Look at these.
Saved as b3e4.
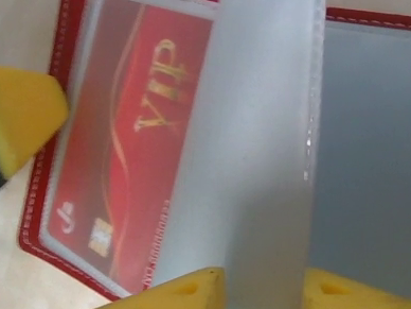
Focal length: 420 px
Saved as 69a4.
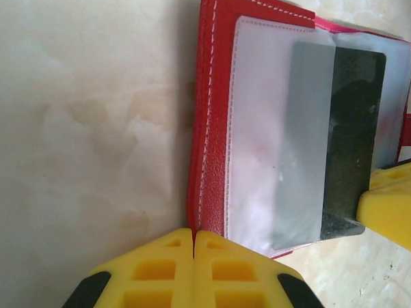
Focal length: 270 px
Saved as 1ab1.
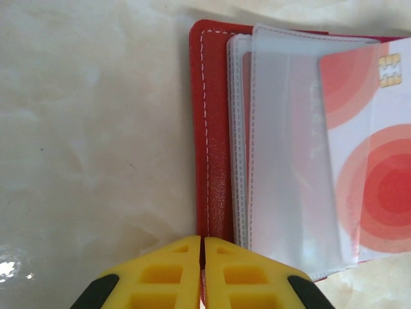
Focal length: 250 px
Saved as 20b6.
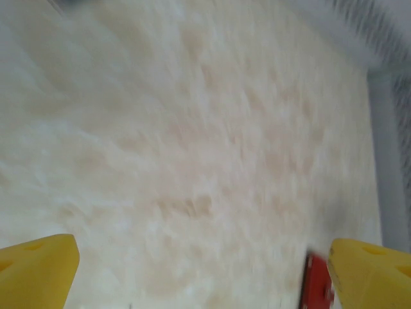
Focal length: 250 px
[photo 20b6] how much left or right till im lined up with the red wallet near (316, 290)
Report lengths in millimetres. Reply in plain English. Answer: Compared with the fingertips, the red wallet near (316, 290) sits off to the side by 188 millimetres right.
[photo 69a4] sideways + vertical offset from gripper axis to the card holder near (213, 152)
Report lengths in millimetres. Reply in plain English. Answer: To line the gripper up with the card holder near (213, 152), it should move 6 millimetres right and 31 millimetres up.
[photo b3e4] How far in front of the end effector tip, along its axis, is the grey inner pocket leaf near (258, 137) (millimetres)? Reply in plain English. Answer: The forward offset of the grey inner pocket leaf near (258, 137) from the gripper's fingertips along the gripper's pointing direction is 15 millimetres.
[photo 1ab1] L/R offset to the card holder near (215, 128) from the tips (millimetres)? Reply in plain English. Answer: The side-to-side move that centers the gripper on the card holder near (215, 128) is 4 millimetres right.
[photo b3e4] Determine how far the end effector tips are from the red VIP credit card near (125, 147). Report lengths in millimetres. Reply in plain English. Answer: Distance from the fingertips to the red VIP credit card near (125, 147): 65 millimetres.
